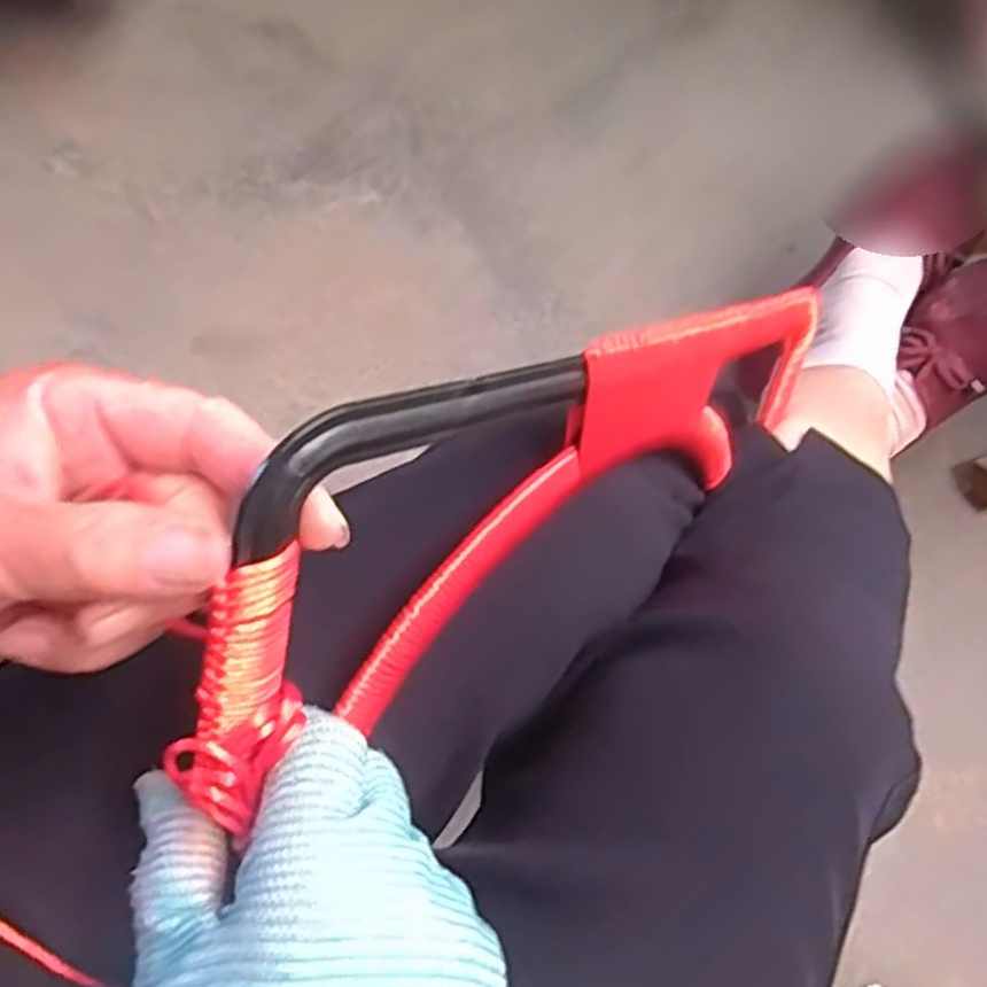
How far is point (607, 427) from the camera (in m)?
0.283
